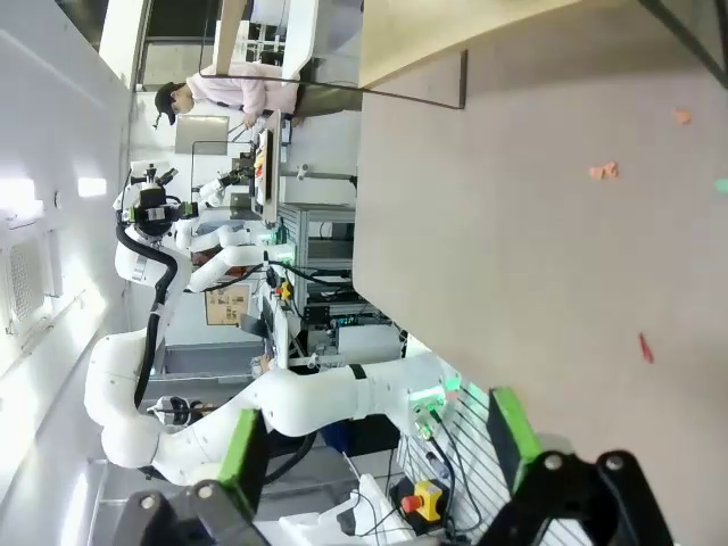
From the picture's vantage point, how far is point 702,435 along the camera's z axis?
0.217 metres

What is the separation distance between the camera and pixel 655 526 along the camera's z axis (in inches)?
2.95

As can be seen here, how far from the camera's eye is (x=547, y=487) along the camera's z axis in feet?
0.319

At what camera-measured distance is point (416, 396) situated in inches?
31.64

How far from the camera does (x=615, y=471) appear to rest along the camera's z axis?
0.303ft

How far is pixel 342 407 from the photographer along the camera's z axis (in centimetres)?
80.6
